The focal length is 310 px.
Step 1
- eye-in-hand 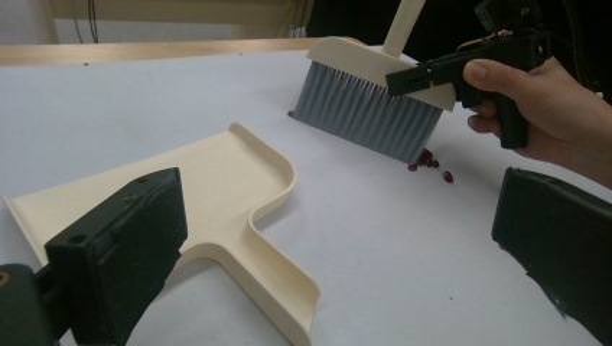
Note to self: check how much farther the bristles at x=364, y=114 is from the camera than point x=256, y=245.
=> 5.3 inches
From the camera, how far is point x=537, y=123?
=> 11.2 inches
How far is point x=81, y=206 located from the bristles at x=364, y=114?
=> 10.4 inches
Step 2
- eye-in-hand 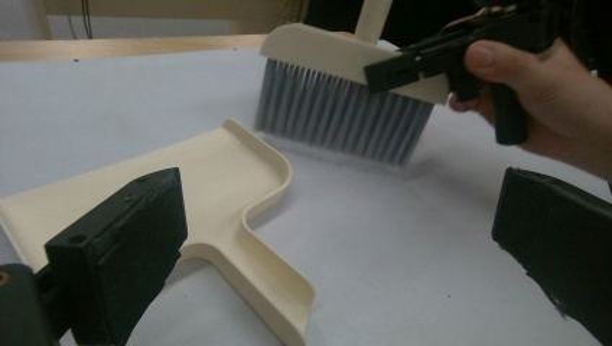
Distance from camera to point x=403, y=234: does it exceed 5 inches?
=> yes
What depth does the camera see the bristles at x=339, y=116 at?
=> 10.9 inches
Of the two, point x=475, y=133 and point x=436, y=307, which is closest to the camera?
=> point x=436, y=307
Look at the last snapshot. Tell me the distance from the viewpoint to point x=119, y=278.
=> 2.5 inches
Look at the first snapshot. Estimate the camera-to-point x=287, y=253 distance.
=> 8.5 inches
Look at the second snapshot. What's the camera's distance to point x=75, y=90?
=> 11.5 inches
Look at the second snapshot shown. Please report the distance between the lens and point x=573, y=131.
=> 9.4 inches
